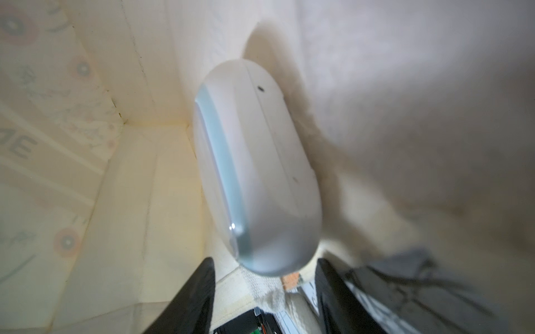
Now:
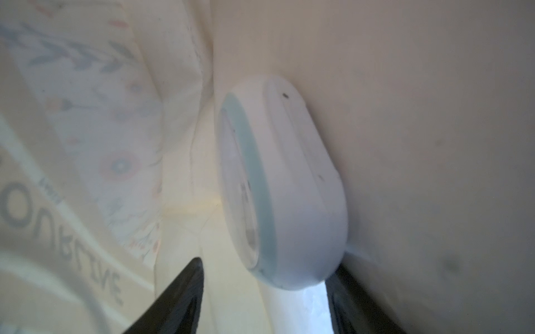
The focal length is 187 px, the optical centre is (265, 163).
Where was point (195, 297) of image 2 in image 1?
on the gripper
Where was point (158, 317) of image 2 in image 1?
on the gripper
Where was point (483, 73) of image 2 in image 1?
out of view
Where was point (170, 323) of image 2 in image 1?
on the gripper
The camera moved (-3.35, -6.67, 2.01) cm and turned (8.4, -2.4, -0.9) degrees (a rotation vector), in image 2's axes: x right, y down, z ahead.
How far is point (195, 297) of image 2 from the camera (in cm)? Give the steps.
Same point in image 1: it moves with the camera, so can't triangulate
Depth by eye: about 8.6 cm
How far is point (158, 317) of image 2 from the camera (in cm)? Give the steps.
Same point in image 1: it moves with the camera, so can't triangulate
Depth by eye: about 6.1 cm
